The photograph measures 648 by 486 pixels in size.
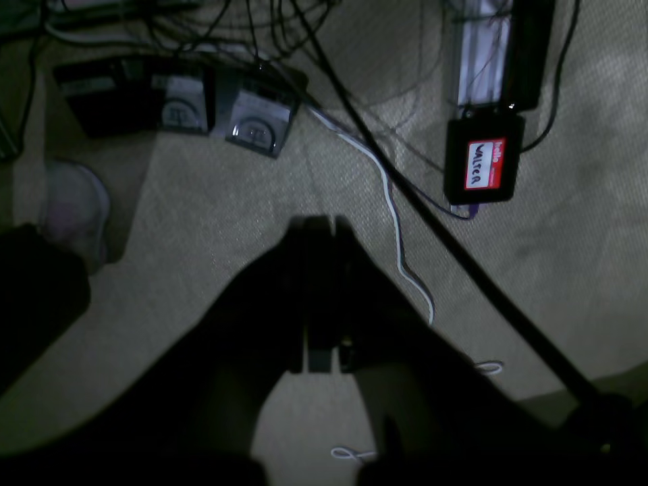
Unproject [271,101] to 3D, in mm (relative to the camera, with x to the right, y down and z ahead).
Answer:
(-85, -227, 589)

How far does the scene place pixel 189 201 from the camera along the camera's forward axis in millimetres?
689

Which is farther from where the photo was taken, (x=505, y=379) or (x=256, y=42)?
(x=505, y=379)

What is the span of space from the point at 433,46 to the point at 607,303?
2.097 ft

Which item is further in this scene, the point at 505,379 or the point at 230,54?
the point at 505,379

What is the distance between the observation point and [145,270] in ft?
2.529

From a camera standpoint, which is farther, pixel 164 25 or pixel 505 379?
pixel 505 379

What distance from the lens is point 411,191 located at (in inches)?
26.07

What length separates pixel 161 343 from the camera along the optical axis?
86.9 cm

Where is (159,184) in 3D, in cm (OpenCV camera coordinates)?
(-30.7, -10.9, 67.7)

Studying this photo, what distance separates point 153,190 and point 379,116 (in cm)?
43.1

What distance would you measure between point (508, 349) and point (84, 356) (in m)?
1.024

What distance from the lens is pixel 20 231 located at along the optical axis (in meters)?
0.674

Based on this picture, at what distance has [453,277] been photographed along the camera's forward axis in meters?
0.749

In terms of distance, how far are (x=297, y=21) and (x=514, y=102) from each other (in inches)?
13.31

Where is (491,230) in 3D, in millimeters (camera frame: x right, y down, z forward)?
(317, -24, 706)

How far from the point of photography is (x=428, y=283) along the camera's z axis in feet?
2.498

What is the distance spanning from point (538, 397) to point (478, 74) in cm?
79.1

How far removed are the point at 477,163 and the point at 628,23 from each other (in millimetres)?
277

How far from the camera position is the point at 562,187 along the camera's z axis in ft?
2.144

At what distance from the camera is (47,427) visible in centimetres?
102.7
